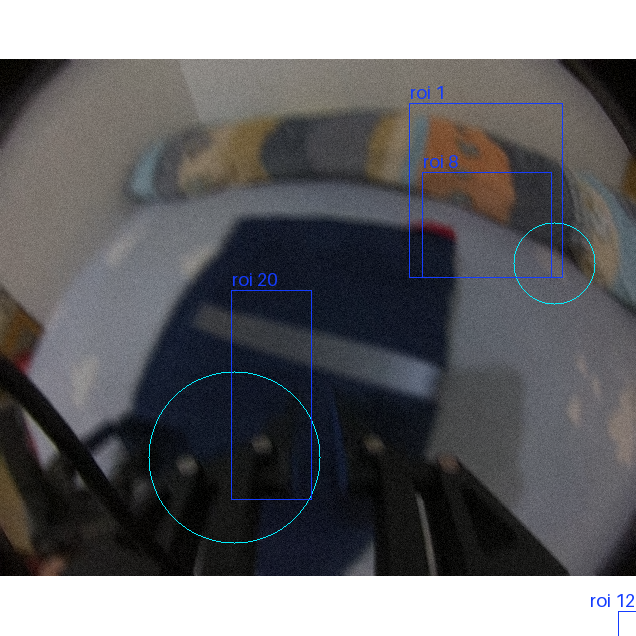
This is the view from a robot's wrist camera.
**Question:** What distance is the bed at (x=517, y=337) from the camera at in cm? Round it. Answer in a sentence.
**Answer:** Its depth is about 20 centimeters.

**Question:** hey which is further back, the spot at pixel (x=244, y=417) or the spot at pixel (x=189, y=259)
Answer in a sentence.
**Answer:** I think the spot at pixel (x=189, y=259).

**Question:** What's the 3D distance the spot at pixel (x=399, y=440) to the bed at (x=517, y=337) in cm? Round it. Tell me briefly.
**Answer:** About 19 centimeters.

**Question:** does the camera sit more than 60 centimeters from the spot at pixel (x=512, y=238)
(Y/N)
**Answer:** N.

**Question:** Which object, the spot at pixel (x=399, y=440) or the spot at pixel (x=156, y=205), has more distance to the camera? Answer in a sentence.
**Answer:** The spot at pixel (x=156, y=205) is the farther one.

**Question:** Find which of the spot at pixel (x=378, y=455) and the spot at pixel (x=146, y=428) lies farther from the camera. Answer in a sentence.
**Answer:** The spot at pixel (x=146, y=428) is further.

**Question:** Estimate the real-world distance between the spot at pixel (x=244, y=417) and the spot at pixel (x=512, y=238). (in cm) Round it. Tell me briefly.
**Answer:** Straight line: 46 centimeters.

